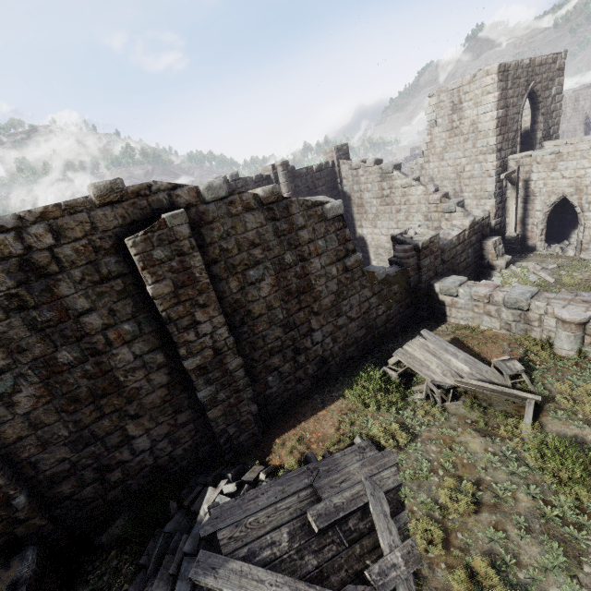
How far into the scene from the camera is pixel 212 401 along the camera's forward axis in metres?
7.75

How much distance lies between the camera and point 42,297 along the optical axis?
570 cm

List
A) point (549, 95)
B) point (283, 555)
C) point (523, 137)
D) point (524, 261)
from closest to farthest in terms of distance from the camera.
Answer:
point (283, 555) < point (524, 261) < point (549, 95) < point (523, 137)

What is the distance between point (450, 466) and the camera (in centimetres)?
652

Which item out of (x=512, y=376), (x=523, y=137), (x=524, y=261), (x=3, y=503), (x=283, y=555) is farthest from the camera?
(x=523, y=137)

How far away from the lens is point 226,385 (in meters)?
7.88

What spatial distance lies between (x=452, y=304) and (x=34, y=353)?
1270cm

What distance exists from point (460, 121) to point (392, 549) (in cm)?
2077

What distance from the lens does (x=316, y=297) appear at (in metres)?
9.52

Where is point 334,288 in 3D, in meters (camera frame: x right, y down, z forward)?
(1.31, -0.23, 9.89)

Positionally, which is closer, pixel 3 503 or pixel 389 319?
pixel 3 503

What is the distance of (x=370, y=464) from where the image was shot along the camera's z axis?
675 cm

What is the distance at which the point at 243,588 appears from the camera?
438 cm

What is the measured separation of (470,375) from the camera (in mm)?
8523

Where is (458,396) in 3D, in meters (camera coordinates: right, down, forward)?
(4.58, 2.84, 8.30)

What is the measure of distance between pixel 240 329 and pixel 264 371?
1668 mm

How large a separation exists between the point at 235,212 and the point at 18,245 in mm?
4248

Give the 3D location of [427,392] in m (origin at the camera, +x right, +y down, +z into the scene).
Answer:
(3.89, 2.88, 8.73)

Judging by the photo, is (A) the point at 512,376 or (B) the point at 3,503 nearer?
(B) the point at 3,503

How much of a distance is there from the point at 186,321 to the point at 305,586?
5.28 metres

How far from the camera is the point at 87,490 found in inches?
273

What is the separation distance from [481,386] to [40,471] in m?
10.5

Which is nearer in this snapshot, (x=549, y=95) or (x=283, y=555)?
(x=283, y=555)
